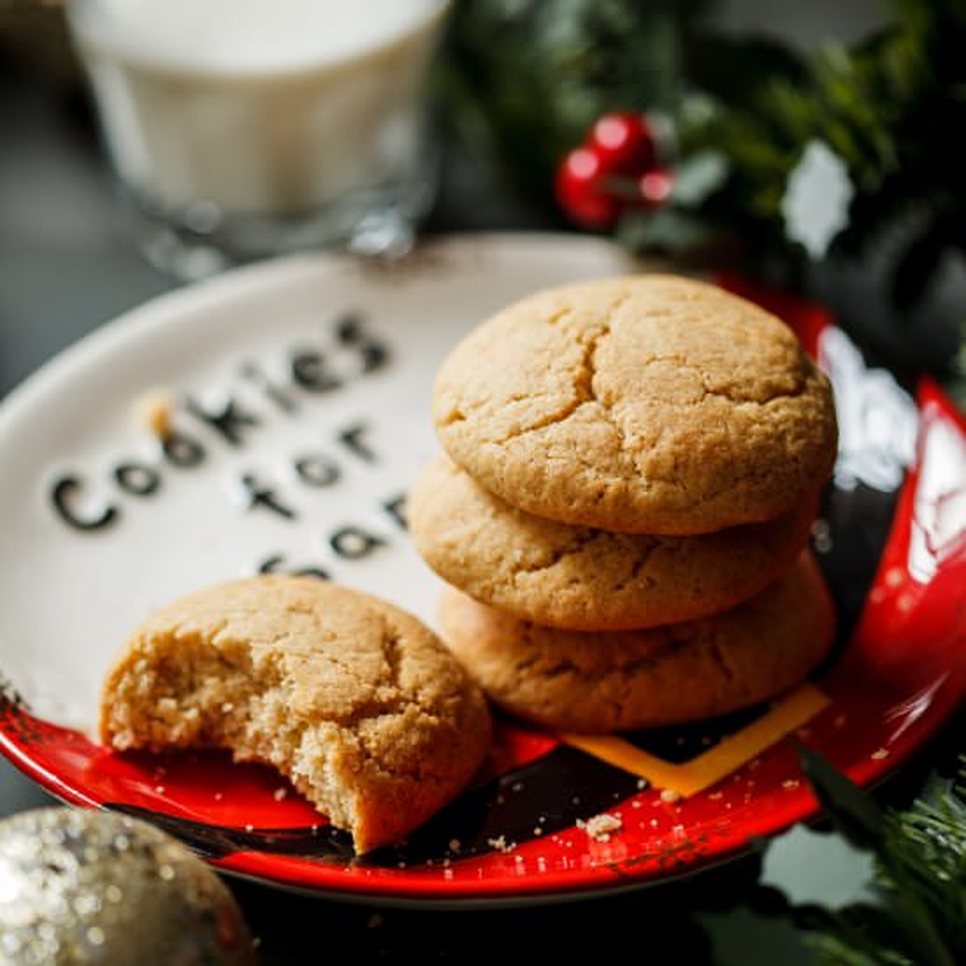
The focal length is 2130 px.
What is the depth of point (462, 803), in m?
0.325
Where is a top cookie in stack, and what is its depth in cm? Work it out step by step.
Location: (624, 457)
Opposite edges: (410, 517), (831, 397)
Apparent span = sqrt((831 - 410)^2 + (517 - 397)^2) = 438 px
Real span ≈ 6.7 cm
Depth = focal length * real span / apparent span = 2130 * 6.7 / 438 = 32.6 cm
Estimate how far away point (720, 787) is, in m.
0.328
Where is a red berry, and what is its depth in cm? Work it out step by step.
Location: (585, 190)
Opposite edges: (571, 151), (603, 227)
Apparent span = sqrt((603 - 571)^2 + (227 - 151)^2) = 82 px
Real span ≈ 1.7 cm
Depth = focal length * real span / apparent span = 2130 * 1.7 / 82 = 44.2 cm
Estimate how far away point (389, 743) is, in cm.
31.6
